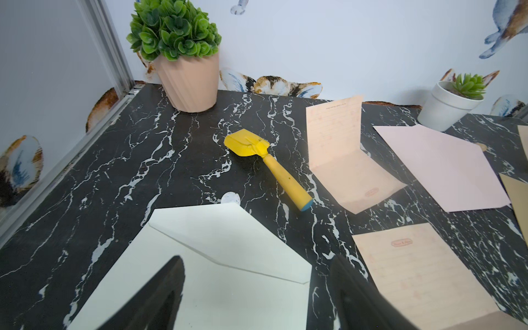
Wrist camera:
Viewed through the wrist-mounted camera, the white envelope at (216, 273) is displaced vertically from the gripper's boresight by 11.8 centimeters down.
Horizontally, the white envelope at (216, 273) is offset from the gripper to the left.
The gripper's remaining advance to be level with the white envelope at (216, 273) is 7.4 centimeters.
